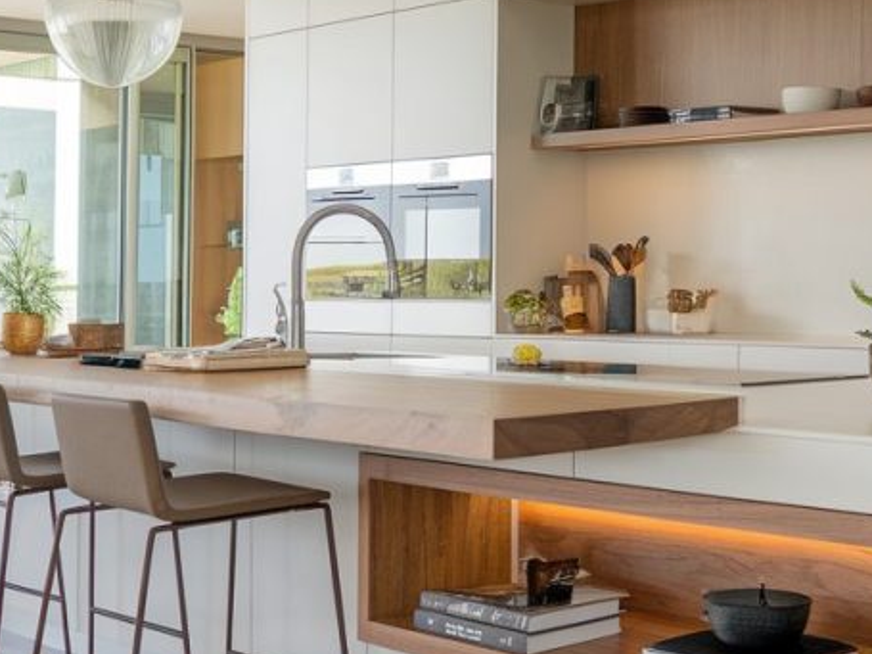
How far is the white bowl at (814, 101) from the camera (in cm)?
518.8
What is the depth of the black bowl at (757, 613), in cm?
238.1
